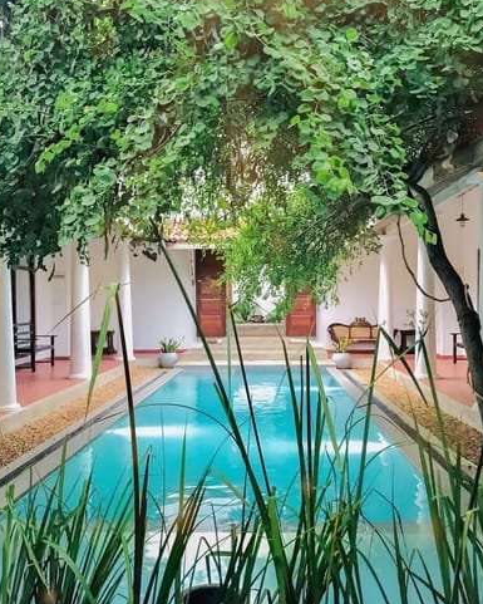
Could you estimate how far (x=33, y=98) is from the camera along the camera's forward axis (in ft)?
12.6

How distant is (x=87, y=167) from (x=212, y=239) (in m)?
5.45

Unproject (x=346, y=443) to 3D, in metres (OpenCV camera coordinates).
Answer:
(0.20, 0.27, 1.22)

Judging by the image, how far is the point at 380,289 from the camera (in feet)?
48.6

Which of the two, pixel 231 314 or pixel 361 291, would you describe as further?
pixel 361 291

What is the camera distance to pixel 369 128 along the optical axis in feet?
10.5

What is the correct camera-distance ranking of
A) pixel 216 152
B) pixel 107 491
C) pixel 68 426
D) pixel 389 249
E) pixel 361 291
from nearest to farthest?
1. pixel 216 152
2. pixel 107 491
3. pixel 68 426
4. pixel 389 249
5. pixel 361 291

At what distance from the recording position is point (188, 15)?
3118mm

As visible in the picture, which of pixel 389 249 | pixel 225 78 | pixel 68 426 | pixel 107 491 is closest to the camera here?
pixel 225 78

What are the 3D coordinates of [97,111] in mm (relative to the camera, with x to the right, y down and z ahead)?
(-777, -1027, 3514)

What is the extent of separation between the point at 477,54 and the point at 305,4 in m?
0.98

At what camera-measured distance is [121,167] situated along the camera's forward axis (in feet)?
10.9

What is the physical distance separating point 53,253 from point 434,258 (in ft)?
9.50

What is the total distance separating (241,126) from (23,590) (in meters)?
3.21

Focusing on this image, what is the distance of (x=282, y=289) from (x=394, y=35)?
189 inches

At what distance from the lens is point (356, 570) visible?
117 centimetres

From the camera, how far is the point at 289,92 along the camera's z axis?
10.5ft

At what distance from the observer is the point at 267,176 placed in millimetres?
5614

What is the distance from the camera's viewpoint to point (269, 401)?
1057cm

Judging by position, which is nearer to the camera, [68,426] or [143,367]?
[68,426]

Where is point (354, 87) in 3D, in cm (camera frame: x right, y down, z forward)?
(54, -102, 309)

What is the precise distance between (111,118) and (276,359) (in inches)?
509

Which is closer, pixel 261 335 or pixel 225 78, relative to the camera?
pixel 225 78
